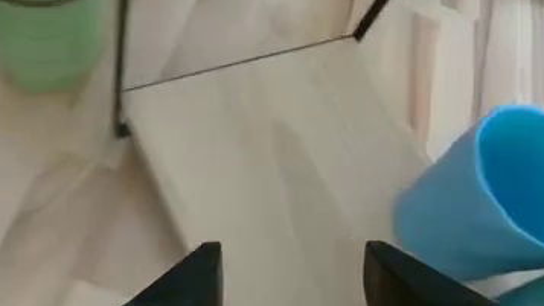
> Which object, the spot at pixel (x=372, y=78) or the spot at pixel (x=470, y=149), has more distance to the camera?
The spot at pixel (x=372, y=78).
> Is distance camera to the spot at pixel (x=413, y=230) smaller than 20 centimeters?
No.
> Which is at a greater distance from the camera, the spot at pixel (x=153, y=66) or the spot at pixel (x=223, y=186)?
The spot at pixel (x=153, y=66).
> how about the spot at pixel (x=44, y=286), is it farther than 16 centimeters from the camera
Yes.
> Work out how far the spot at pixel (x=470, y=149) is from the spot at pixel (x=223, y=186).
Around 14.6 centimeters.
